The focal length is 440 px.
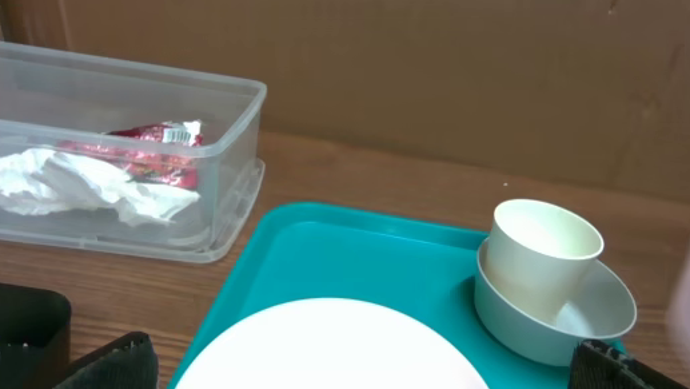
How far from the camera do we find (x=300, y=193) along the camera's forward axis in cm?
48.6

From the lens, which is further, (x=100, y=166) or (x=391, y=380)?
(x=100, y=166)

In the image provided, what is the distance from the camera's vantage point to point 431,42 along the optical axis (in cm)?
54.1

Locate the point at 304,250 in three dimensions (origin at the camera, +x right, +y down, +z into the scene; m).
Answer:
(-0.035, 0.050, 0.390)

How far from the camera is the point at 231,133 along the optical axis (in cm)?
33.7

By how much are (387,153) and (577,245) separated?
33.7cm

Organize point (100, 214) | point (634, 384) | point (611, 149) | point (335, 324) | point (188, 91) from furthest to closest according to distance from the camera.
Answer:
point (611, 149)
point (188, 91)
point (100, 214)
point (335, 324)
point (634, 384)

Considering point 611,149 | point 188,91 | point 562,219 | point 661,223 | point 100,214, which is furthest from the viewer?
point 611,149

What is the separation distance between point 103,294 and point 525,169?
527 millimetres

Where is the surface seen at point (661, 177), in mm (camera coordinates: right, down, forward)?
(445, -24, 584)

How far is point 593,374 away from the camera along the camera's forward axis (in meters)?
0.084

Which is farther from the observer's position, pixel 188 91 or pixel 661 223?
pixel 661 223

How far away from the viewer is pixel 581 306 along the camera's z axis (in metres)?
0.348

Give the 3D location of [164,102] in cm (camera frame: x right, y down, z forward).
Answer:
(-18.8, -9.6, 46.3)

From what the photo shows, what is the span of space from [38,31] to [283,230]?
481 millimetres

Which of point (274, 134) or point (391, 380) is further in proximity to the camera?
point (274, 134)

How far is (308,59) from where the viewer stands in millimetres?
573

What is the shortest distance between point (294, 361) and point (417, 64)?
0.413m

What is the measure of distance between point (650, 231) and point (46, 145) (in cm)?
62.5

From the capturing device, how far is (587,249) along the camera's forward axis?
0.968 feet

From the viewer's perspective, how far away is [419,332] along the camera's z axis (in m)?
0.289

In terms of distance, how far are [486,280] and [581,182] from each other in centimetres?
38.3

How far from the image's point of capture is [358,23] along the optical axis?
1.780 feet
